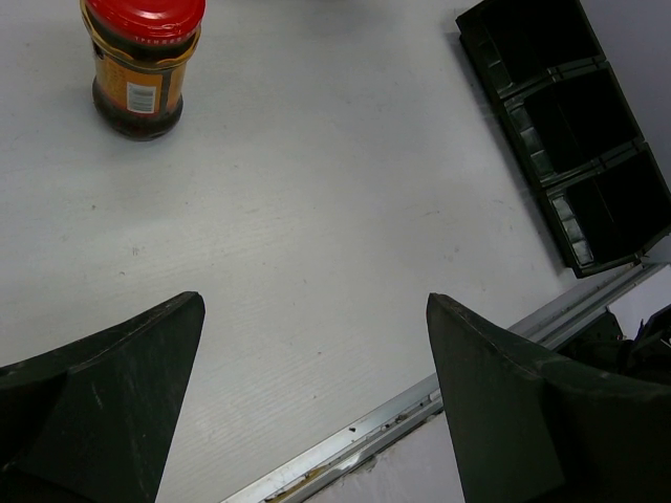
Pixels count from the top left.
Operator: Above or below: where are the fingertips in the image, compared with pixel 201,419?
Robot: Above
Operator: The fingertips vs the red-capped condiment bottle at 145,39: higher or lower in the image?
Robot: Lower
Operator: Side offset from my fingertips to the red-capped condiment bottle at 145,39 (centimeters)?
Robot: Left by 9.7 centimeters
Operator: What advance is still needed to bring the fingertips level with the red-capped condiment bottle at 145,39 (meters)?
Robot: 0.153 meters
